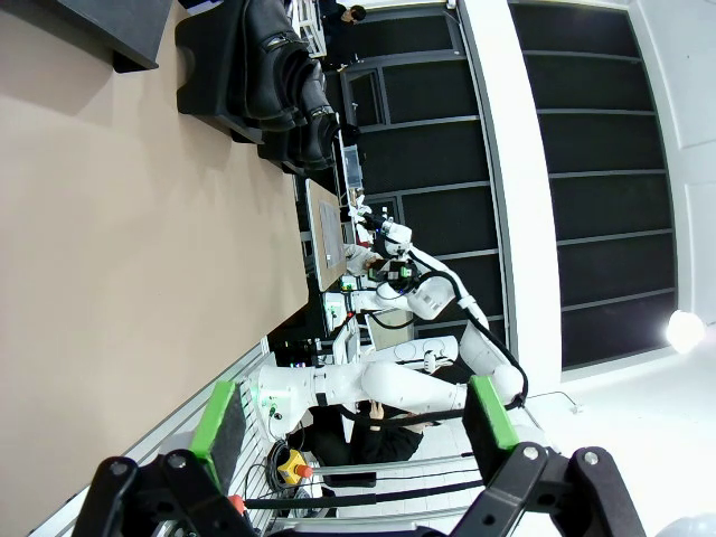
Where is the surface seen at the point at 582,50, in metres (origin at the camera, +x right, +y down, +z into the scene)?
(2.837, -2.822, 4.004)

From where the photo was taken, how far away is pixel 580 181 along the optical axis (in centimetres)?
420.5

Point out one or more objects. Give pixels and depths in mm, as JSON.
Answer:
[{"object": "shoes", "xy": [281, 78], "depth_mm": 552}]

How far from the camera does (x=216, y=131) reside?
25.93 inches

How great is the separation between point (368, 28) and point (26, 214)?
216.18 inches

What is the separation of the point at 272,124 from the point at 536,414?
4.30m

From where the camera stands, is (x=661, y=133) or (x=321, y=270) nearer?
(x=321, y=270)

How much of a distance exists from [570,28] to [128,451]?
5.75 meters

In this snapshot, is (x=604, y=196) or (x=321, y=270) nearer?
(x=321, y=270)

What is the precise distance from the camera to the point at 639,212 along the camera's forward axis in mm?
4122

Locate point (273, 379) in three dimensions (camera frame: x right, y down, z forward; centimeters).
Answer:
(-22.5, 28.3, 105.2)

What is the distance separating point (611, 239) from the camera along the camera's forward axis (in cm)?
422.9

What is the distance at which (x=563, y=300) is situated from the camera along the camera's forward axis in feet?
14.44

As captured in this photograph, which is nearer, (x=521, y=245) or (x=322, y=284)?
(x=322, y=284)

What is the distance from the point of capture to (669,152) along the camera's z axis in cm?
384.6

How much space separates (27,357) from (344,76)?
553.1 centimetres

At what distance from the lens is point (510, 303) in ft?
15.03

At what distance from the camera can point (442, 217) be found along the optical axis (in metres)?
4.85
